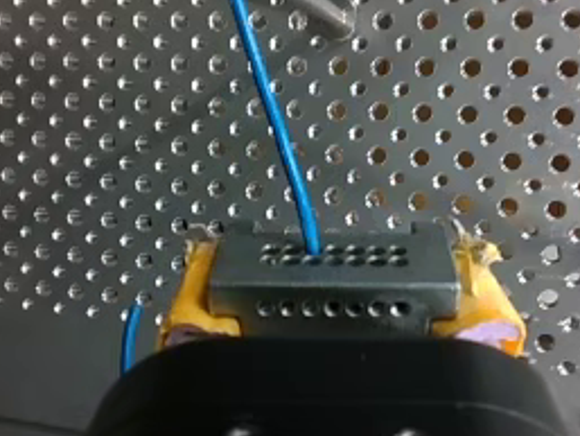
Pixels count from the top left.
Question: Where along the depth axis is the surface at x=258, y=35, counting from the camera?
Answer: 32 cm

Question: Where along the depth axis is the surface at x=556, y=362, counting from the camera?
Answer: 31 cm

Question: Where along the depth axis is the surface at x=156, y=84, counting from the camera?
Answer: 35 cm

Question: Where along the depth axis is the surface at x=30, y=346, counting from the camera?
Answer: 39 cm

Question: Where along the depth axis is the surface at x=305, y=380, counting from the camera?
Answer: 8 cm

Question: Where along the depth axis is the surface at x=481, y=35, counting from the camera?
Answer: 29 cm

